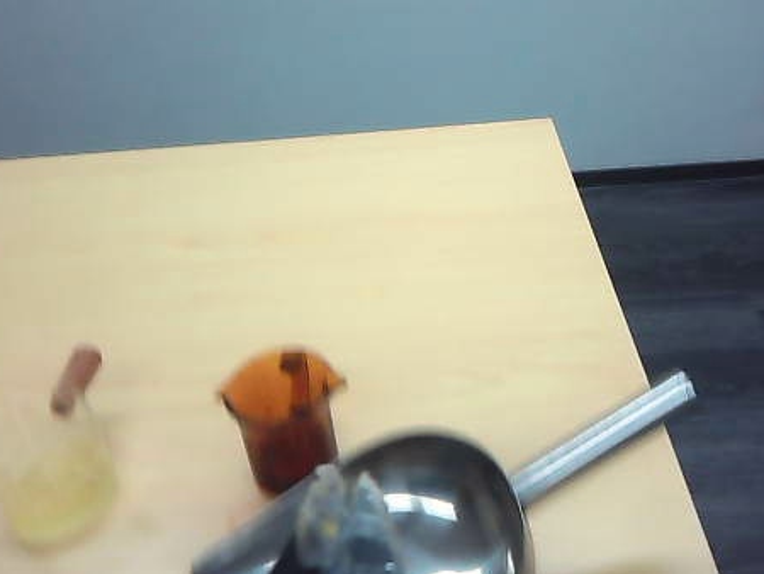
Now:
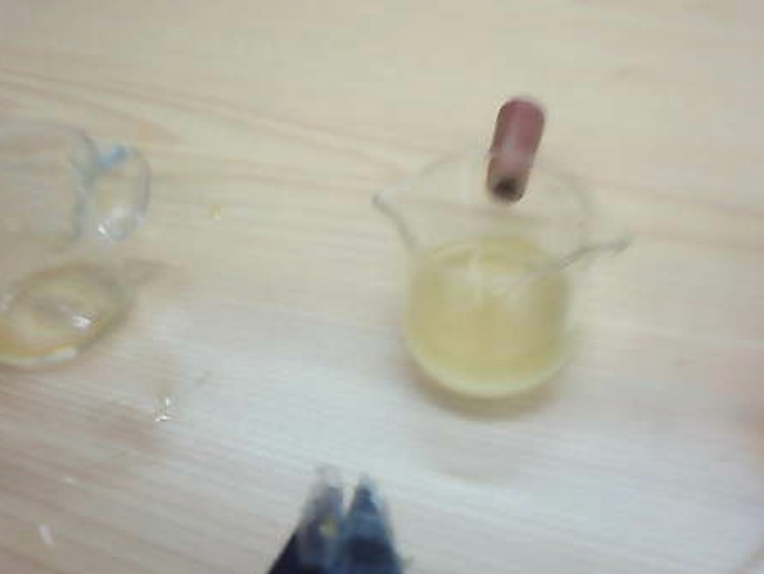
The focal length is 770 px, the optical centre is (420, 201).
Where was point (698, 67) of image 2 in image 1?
[247, 281]
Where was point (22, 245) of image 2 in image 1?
out of view
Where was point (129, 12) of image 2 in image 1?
out of view
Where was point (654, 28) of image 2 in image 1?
[227, 257]
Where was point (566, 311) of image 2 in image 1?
[112, 468]
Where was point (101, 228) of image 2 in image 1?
out of view
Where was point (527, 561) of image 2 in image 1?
out of view
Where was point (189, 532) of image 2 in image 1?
out of view
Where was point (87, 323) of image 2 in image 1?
out of view
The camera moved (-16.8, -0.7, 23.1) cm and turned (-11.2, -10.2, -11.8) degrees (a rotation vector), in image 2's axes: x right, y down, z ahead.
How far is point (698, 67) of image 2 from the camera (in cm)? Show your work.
Same point in image 1: (247, 281)
Lens distortion: small
Corrected for the turn = (247, 281) rotated by (11.2, 10.2, 11.8) degrees = (389, 108)
Parallax in x = 389 - 698 = -309 px
Pixels from centre = 389 - 420 = -31 px
Depth = (focal length * move right - pixels from centre * move ahead) / parallax = (770 * (-16.8) - (-31) * 23.1) / (-309) = (-12936 - (-716.1)) / (-309) = -12219.9 / (-309) = 39.5 cm
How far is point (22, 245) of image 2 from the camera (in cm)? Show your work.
Same point in image 1: out of view, so can't triangulate
Estimated depth: about 30.3 cm
